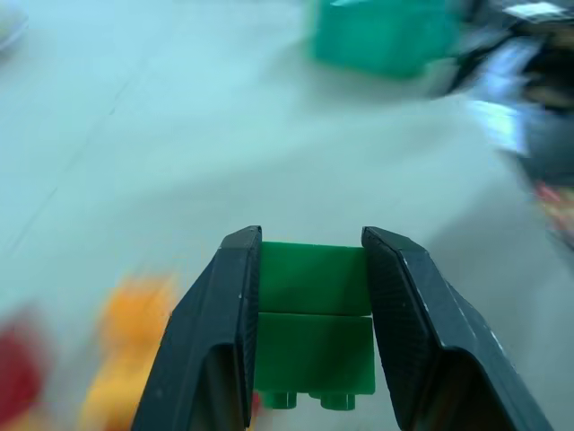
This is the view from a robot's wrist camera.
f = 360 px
The green block at column 314, row 306 sits 9.2 cm from the camera.
The point at column 383, row 315 is at a depth of 7.8 cm.
The picture puts the point at column 349, row 315 at a depth of 9.2 cm.
The point at column 398, row 417 is at a depth of 6.9 cm.
The picture puts the point at column 217, row 270 at a depth of 7.0 cm.
The distance from the camera to the point at column 255, row 312 is 7.8 cm.
